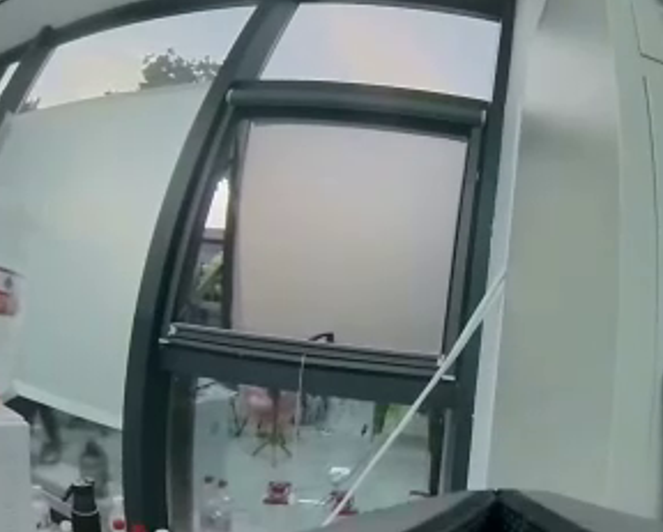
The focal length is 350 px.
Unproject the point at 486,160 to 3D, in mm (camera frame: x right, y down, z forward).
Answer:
(430, -327, 946)

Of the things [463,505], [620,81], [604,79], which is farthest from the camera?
[604,79]

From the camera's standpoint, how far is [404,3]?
1349 mm

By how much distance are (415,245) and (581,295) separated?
0.89 m

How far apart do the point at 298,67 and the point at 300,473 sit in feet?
5.09

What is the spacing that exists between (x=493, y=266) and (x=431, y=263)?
0.28 m

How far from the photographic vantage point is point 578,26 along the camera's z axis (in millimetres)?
321

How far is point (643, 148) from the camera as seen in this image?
0.19 meters

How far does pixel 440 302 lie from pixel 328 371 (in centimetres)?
42.1

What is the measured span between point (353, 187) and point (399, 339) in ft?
1.72

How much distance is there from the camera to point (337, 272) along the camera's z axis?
3.927 feet

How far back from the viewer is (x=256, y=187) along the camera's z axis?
4.294 feet

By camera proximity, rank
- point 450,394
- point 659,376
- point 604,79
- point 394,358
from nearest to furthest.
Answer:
point 659,376 < point 604,79 < point 450,394 < point 394,358

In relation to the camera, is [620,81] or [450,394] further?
[450,394]

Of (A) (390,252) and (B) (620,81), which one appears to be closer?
(B) (620,81)

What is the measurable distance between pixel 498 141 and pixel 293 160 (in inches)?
27.06

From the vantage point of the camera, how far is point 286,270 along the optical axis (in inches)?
49.56

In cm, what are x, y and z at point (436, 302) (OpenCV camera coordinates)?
(32.4, 11.5, 107.6)

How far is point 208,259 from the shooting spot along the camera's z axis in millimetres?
1280

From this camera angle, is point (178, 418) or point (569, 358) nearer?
point (569, 358)

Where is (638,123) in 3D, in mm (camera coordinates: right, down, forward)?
(225, -128, 195)

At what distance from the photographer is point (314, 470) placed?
1.26 meters

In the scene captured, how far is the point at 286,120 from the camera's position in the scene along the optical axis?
1280mm
